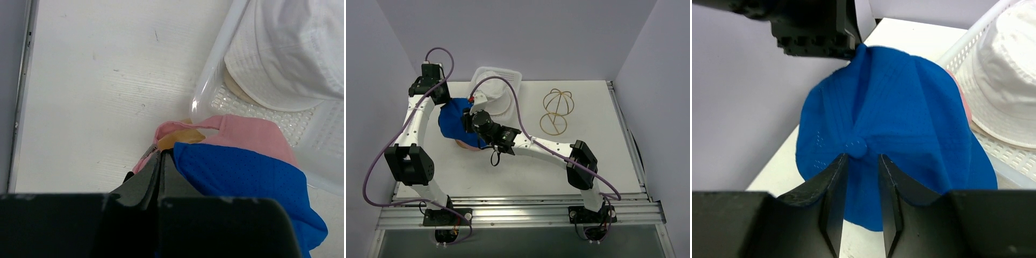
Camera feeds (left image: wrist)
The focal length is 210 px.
The z-distance from the camera to the pink cap at x=247, y=134 is 7.1 in.
In terms of distance to the camera, between the off-white floppy hat at x=291, y=48 and point x=67, y=127 the larger belongs to point x=67, y=127.
distance from the off-white floppy hat at x=291, y=48 to point x=189, y=11 is roughly 7.2 in
Point x=154, y=35 lies at roughly 13.5 in from the camera.
The distance between the lens and point x=33, y=140 is 14.1 in.
The distance separating point x=67, y=127 and the pink cap at x=247, y=134 is roughly 11.8 in.
